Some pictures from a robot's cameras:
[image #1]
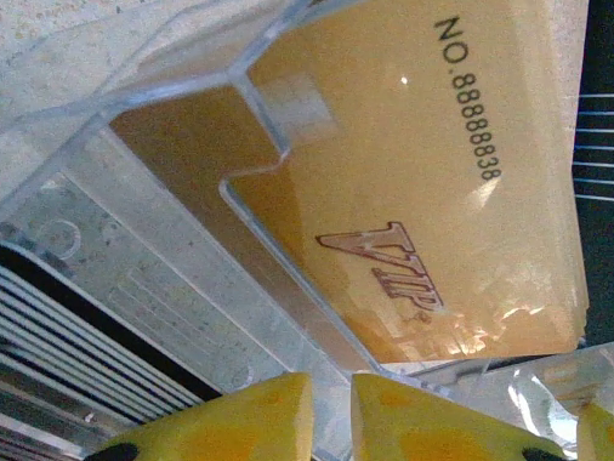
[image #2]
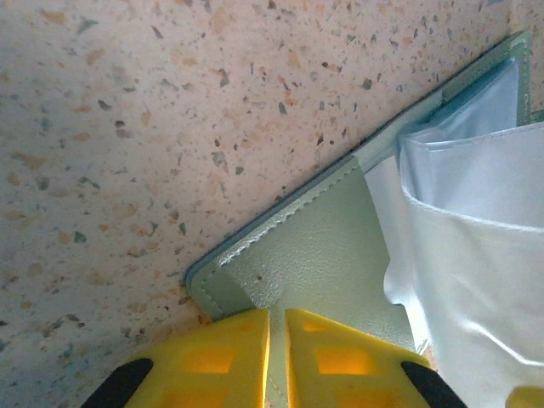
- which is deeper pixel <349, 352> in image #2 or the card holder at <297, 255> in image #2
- Comparing how far pixel <349, 352> in image #2 and the card holder at <297, 255> in image #2 are from the camera, the farther is the card holder at <297, 255> in image #2.
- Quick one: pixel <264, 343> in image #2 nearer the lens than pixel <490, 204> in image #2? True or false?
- true
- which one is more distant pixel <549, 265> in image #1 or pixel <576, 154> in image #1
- Given pixel <549, 265> in image #1 and pixel <576, 154> in image #1, the farther one from the lens is pixel <576, 154> in image #1.
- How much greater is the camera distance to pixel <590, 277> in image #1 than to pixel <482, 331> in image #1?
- With pixel <482, 331> in image #1 set to zero depth, pixel <590, 277> in image #1 sits at 0.448m.
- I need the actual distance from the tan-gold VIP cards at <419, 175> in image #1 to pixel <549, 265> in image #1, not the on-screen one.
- The actual distance between the tan-gold VIP cards at <419, 175> in image #1 and pixel <549, 265> in image #1 is close to 0.029m.
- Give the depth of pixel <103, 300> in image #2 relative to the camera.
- Pixel <103, 300> in image #2 sits 0.070m from the camera.
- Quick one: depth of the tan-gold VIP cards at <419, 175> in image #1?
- The camera depth at the tan-gold VIP cards at <419, 175> in image #1 is 0.069m.
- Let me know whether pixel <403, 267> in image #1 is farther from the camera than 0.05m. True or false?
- true
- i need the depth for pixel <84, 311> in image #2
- Pixel <84, 311> in image #2 has a depth from the camera of 0.069m.
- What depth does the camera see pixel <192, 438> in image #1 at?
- Pixel <192, 438> in image #1 has a depth from the camera of 0.069m.
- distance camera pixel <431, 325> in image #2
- Relative to the camera, pixel <431, 325> in image #2 sits at a depth of 0.138m.
